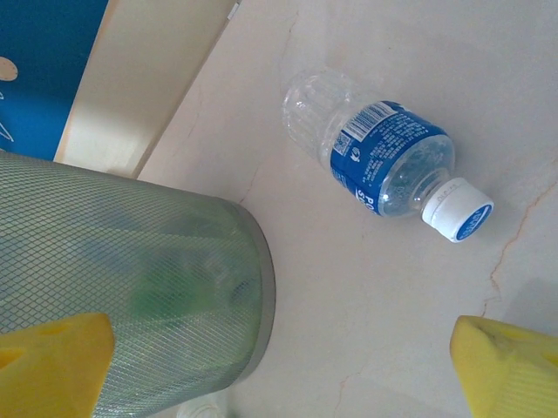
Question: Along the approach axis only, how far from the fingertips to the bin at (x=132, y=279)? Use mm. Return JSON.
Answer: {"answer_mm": 123}

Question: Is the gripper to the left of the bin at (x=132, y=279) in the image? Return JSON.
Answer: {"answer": false}

